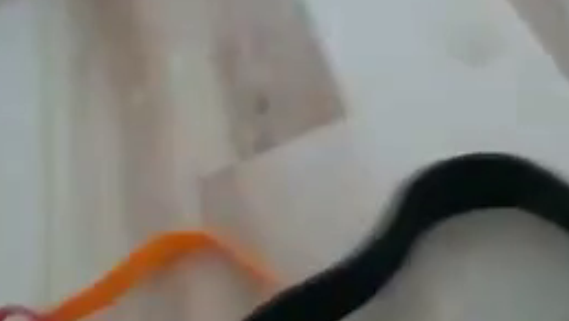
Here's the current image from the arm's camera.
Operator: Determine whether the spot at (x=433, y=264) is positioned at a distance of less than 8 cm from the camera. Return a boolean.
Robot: false
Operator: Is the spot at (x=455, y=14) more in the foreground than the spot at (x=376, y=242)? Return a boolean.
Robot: false
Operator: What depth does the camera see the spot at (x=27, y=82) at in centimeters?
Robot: ~22.8 cm
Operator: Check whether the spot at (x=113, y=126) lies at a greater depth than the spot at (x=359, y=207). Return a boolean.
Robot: true
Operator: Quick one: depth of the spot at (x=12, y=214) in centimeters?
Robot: ~19.2 cm
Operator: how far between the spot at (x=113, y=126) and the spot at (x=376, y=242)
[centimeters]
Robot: ~9.2 cm
